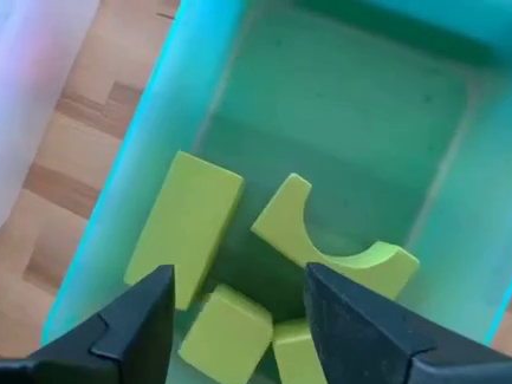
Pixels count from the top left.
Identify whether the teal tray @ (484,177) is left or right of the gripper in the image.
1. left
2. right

2

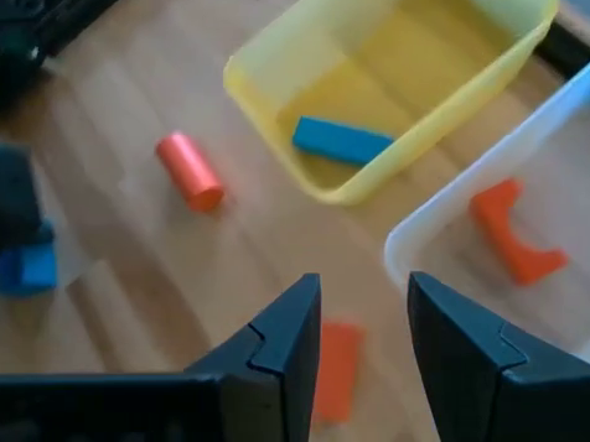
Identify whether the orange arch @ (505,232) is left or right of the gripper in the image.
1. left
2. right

2

